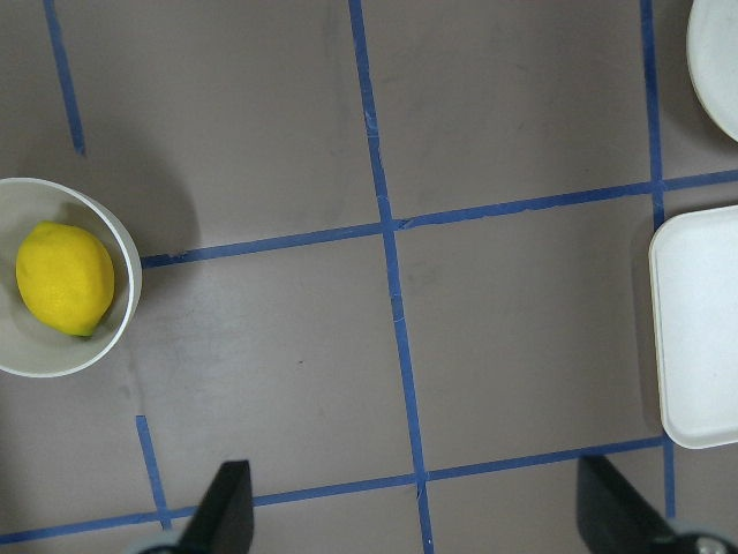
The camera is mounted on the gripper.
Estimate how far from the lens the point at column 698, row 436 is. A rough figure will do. 50 cm
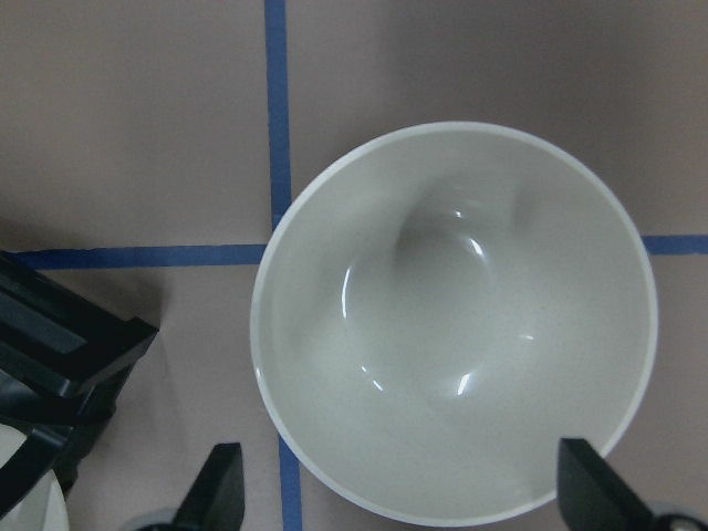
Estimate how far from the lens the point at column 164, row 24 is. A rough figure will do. 24 cm
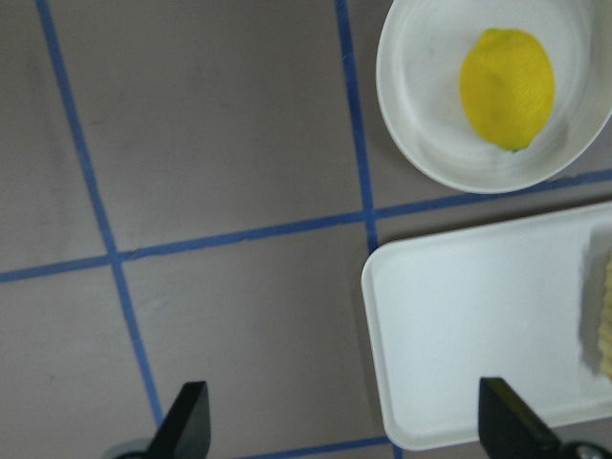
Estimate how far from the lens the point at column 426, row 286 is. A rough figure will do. 42 cm
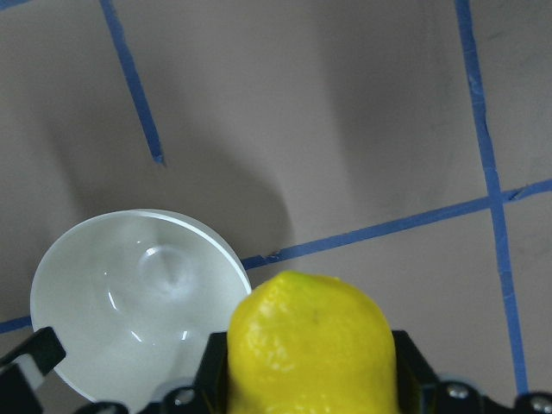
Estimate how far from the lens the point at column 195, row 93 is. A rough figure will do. 30 cm
